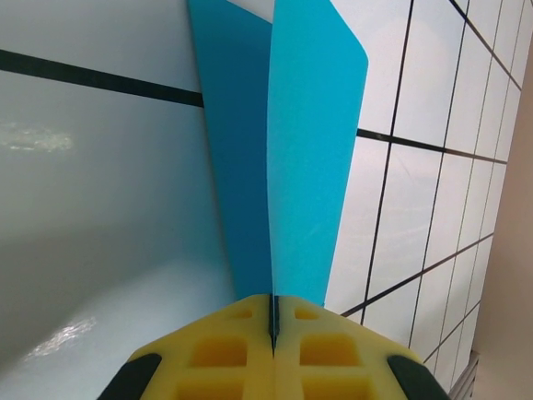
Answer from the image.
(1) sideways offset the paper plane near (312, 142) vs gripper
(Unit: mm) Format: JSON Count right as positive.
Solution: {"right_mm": 15}
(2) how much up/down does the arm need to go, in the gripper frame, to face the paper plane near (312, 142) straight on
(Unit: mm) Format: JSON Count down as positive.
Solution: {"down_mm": -24}
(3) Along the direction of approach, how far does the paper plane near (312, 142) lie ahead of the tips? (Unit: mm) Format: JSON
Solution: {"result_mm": 61}
